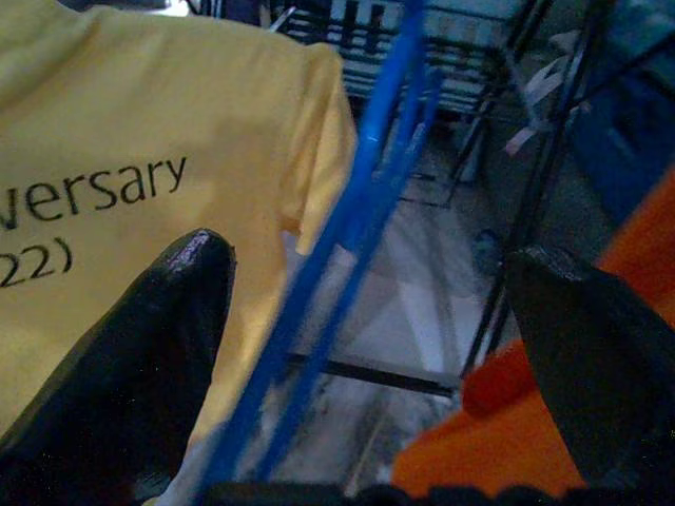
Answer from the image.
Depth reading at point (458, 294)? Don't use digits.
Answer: One hundred nine centimetres
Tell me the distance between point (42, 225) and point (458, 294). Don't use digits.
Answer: Ninety-eight centimetres
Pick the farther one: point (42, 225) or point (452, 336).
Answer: Point (452, 336)
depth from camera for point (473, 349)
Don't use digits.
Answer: Eighty-eight centimetres
